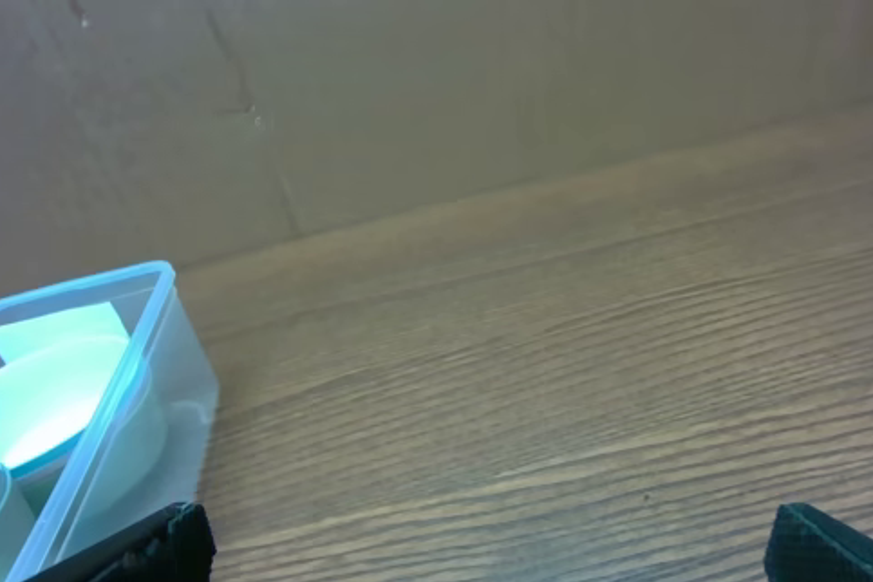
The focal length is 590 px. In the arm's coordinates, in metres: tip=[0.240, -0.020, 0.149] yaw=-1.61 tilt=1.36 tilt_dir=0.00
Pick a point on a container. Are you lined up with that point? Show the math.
Container: at (152, 398)
Going straight down, the gripper lands: below the image
Offset right in the image ≈ -0.199 m
Offset up in the image ≈ 0.169 m
Image right, in the arm's axes = (cos(yaw), sin(yaw)) = (cos(-1.61), sin(-1.61)) = (-0.039, -0.999)
Image up, in the arm's axes = (-sin(yaw), cos(yaw)) = (0.999, -0.039)
Move = offset right × image right + offset up × image up = -0.199 × (-0.039, -0.999) + 0.169 × (0.999, -0.039) = (0.177, 0.192) m
Goal = tip + move = (0.240, -0.020) + (0.177, 0.192) = (0.417, 0.172) m
Length of the move = √(0.177² + 0.192²) = 0.261 m
Lined up (within 0.02 m)? 0.261 ≥ 0.02, so no
